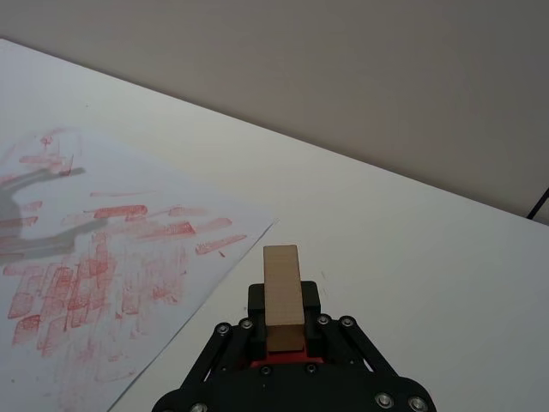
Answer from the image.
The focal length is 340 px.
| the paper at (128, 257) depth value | 240mm. |
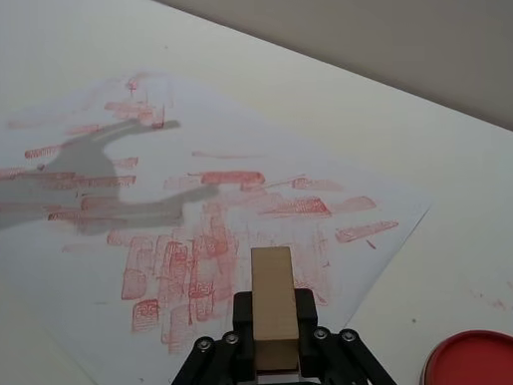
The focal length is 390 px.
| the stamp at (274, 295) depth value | 156mm. |
